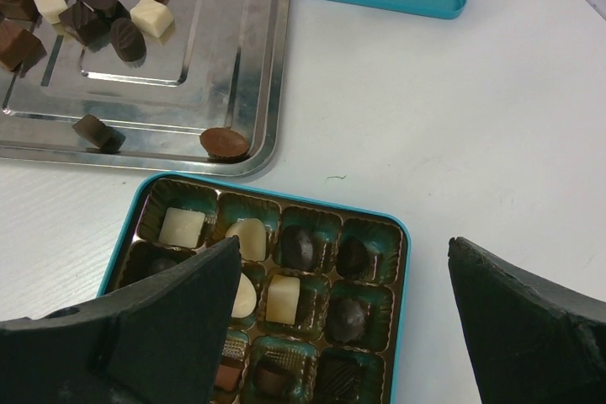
Farther from the gripper's fingertips: the round brown disc at <224, 142> or the teal box at <318, 355>?
The round brown disc
As pictured, is the chocolate at <127, 37> to the right or the left of the gripper fingers?
Left
As seen in the frame, should the chocolate at <127, 37> be carried up or down to reach the teal box at <318, 355>?
Down
